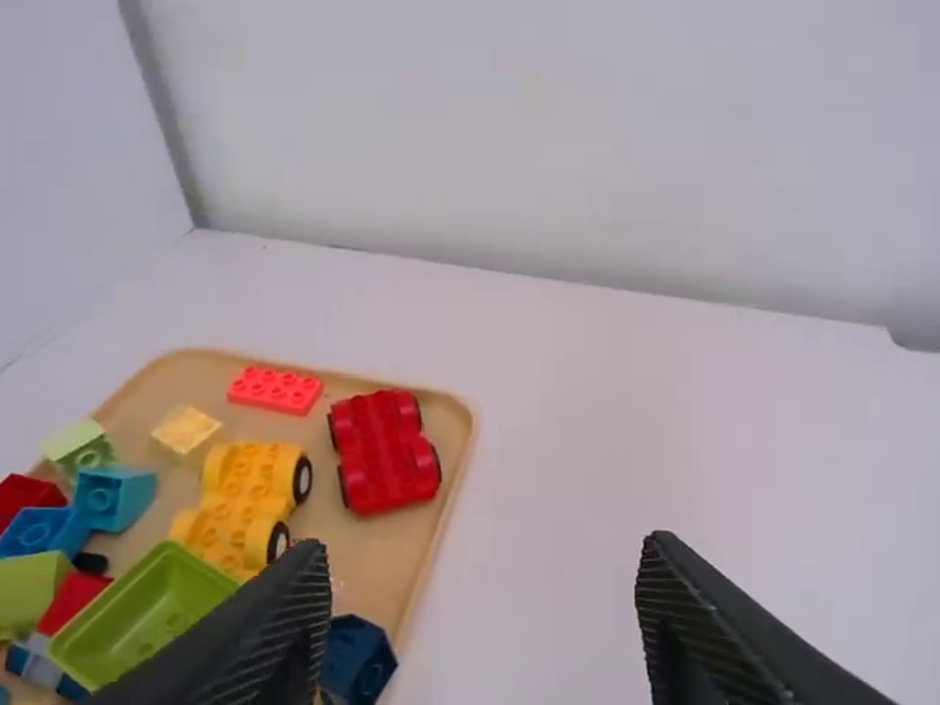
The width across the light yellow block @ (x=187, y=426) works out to 31 mm.
